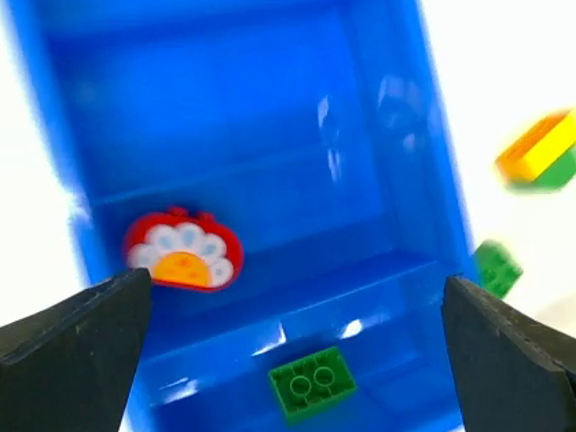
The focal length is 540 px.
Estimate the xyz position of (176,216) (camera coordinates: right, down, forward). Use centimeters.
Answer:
(-6.0, 0.0, 29.5)

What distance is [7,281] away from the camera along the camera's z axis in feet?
1.004

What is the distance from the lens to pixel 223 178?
33.4 cm

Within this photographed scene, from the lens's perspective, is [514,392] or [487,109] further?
[487,109]

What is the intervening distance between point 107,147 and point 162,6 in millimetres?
89

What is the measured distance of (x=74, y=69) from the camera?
307 millimetres

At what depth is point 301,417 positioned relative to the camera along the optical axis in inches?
12.87

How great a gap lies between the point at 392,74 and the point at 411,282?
5.35 inches

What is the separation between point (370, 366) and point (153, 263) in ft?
0.557

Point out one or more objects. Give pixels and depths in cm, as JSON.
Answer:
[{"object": "green lego", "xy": [314, 384], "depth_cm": 33.6}]

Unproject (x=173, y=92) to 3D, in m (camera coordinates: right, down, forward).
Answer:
(-0.067, -0.073, 0.324)

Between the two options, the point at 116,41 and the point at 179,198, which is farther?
the point at 179,198

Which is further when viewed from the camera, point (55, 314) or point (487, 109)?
point (487, 109)

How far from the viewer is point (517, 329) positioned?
0.324 ft

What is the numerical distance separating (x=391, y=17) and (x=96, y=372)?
0.820 feet

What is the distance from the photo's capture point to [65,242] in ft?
1.030

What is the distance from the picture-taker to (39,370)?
0.093 metres

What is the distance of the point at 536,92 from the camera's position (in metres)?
0.408
